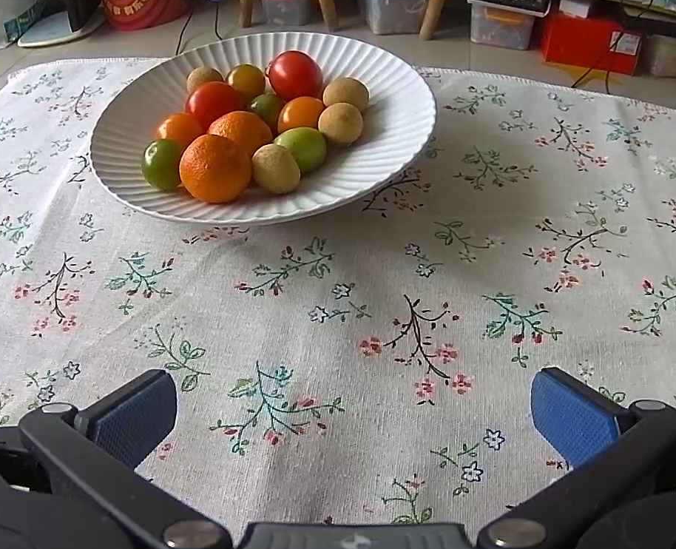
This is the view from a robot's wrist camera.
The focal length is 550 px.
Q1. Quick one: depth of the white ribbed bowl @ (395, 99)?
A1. 12.9 in.

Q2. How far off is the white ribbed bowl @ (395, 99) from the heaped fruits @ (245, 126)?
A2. 3.8 in.

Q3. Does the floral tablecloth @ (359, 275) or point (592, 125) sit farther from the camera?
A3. Point (592, 125).

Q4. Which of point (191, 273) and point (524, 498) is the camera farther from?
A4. Point (191, 273).

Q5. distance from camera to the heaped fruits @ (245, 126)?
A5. 11.6 in.

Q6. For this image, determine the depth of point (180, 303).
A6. 10.6 in.

